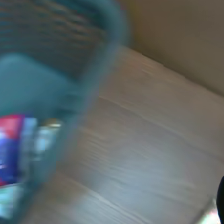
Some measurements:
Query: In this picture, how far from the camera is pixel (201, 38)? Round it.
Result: 49 cm
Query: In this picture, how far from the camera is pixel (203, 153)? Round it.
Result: 55 cm
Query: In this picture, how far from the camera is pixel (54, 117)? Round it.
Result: 49 cm
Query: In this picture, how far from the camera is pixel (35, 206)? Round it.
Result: 46 cm
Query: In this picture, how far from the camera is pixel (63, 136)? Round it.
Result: 24 cm
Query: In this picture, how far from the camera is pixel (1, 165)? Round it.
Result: 35 cm
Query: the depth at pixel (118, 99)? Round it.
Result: 56 cm
